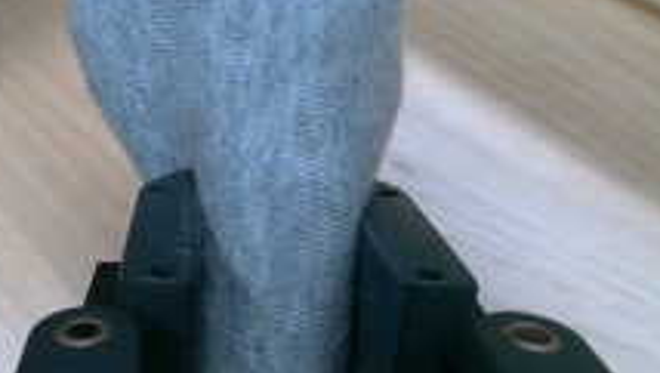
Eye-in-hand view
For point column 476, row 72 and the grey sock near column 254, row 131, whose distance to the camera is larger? Point column 476, row 72
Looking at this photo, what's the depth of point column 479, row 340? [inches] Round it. Around 3 in
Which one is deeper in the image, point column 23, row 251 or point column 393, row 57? Point column 23, row 251
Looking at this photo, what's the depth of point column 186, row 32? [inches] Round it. Around 3 in
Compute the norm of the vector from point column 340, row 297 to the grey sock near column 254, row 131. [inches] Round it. Around 1 in
